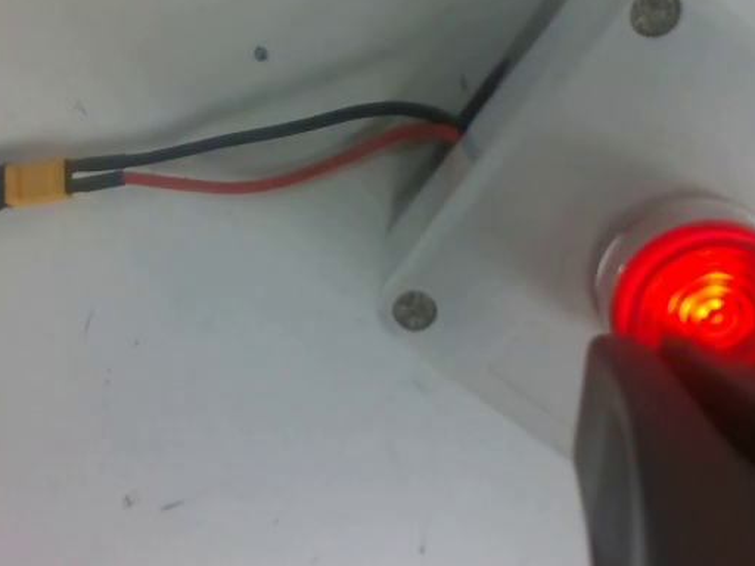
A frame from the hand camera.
Q: Looking at the picture, what's the actual width of the yellow connector at column 36, row 183 in inches?
A: Something like 0.4 inches.
Q: How distant is the grey box at column 536, row 168 from the button switch at column 704, row 294 in inches?
A: My estimate is 1.2 inches.
Q: Let me know the length of the yellow connector at column 36, row 183. I need it in inches.
A: 0.6 inches end to end.
Q: How far off is the grey box at column 536, row 168 from whoever took this picture in inches?
A: That's 5.5 inches.
